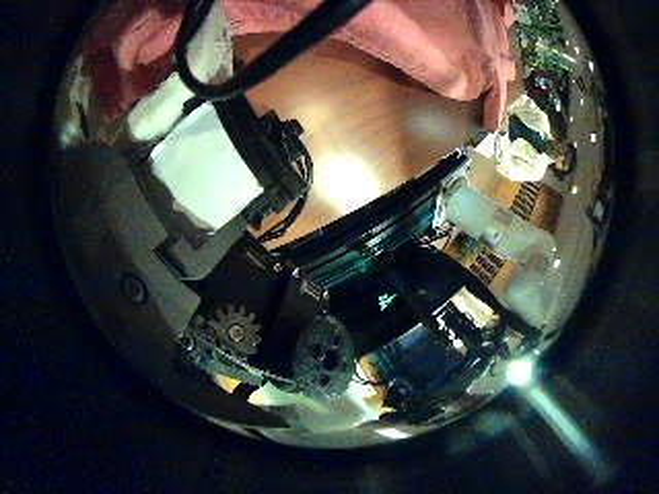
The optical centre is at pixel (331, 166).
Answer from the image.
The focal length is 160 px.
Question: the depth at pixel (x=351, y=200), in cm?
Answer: Around 12.8 cm.

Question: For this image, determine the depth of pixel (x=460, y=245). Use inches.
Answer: It's roughly 118.7 in from the lens.

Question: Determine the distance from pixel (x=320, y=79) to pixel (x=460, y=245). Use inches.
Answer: approx 194.8 in

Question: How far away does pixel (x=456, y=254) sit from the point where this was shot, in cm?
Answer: About 297.6 cm from the camera.

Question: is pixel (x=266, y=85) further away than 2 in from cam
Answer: Yes

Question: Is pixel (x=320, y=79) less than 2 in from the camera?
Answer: No

